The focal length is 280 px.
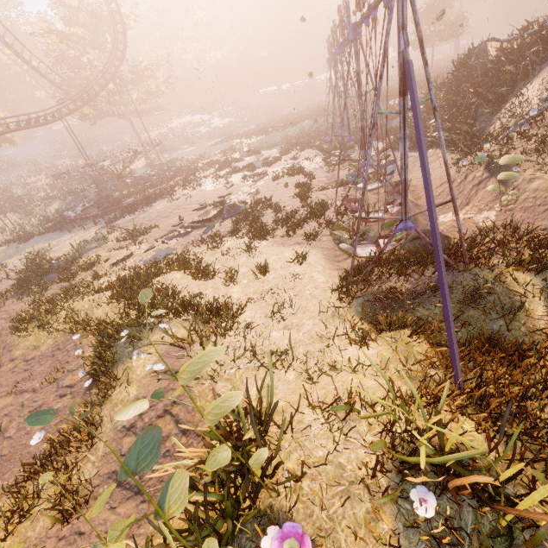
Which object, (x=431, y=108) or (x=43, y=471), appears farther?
(x=431, y=108)

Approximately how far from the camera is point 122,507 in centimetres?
475

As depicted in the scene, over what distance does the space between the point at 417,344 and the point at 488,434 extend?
2323 millimetres

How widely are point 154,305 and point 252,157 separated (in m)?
25.3

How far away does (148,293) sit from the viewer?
2904mm

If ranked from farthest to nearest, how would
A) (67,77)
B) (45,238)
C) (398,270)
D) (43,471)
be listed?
(67,77)
(45,238)
(398,270)
(43,471)

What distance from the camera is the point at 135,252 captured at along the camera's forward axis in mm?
14777

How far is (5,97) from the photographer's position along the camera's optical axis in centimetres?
6115

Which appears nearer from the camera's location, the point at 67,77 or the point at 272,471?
the point at 272,471

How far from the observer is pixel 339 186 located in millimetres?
14942

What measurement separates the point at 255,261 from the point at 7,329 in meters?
10.4

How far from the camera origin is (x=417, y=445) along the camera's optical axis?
138 inches

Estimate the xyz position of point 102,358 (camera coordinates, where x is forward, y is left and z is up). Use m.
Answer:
(7.54, 4.69, -2.31)

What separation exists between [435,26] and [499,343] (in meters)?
50.4

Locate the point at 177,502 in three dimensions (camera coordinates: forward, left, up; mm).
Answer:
(2517, 883, -2087)

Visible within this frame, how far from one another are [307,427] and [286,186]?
1421 cm

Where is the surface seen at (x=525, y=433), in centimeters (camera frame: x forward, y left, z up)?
(352, -322, -204)

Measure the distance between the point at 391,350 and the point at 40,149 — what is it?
78.9 metres

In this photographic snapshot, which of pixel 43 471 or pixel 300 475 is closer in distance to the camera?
pixel 300 475

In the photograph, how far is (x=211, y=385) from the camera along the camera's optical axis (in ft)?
19.1

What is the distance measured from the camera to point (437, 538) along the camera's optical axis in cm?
296

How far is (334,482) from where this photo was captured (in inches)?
137

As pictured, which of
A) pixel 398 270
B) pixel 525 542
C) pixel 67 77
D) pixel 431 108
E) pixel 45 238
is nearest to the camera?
pixel 525 542
